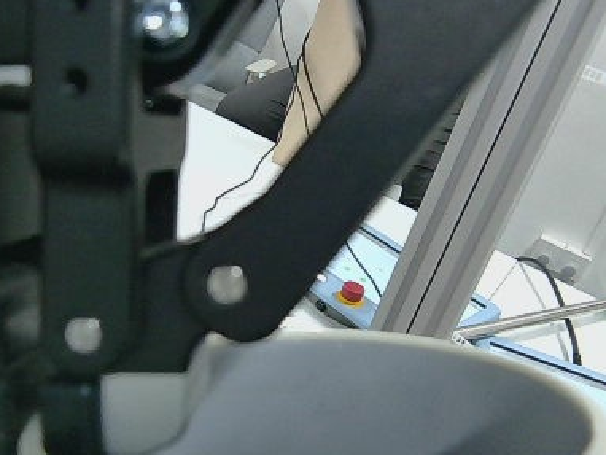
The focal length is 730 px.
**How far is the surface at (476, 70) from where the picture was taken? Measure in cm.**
That's 8.9 cm.

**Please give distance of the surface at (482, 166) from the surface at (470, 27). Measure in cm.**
46.4 cm

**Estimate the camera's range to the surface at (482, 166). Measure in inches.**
It's 21.1 in away.

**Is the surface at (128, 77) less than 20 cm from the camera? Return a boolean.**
True

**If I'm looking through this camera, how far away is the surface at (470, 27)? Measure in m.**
The depth is 0.087 m.

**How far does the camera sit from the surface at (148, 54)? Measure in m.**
It's about 0.093 m away.

